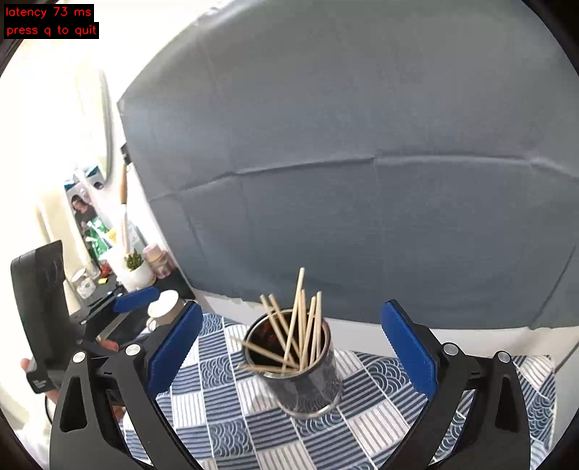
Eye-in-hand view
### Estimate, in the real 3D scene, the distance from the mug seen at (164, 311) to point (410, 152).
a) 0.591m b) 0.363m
a) 0.591m

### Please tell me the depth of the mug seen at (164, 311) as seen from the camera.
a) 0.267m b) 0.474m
b) 0.474m

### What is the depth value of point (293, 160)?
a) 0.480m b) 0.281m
b) 0.281m

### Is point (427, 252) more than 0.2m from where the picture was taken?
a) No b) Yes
b) Yes

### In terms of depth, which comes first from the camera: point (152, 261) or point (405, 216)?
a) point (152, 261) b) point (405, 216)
b) point (405, 216)

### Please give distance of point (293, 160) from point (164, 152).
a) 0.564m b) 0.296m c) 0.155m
b) 0.296m

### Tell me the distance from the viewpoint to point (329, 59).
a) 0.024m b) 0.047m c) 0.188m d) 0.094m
c) 0.188m

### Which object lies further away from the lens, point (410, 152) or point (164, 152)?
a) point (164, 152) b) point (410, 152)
a) point (164, 152)

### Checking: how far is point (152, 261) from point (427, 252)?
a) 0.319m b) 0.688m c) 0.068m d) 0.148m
b) 0.688m

